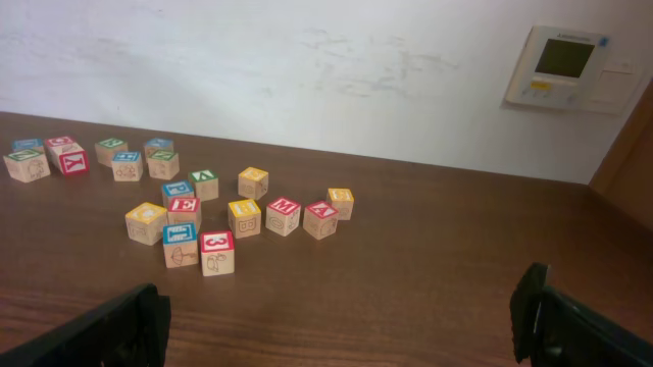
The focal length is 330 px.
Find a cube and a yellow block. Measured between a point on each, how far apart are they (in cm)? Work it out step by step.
Cube: at (216, 241), depth ≈ 32.5 cm
Yellow block: at (243, 208), depth ≈ 38.2 cm
Offset in the image plane ≈ 3.0 cm
Depth offset = 38.2 − 32.5 = 5.7 cm
Distance = √(offset in the image plane² + depth offset²) = √(3.0² + 5.7²) = 6.4 cm
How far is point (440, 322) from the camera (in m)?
0.31
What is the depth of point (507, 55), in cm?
54.9
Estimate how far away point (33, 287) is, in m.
0.28
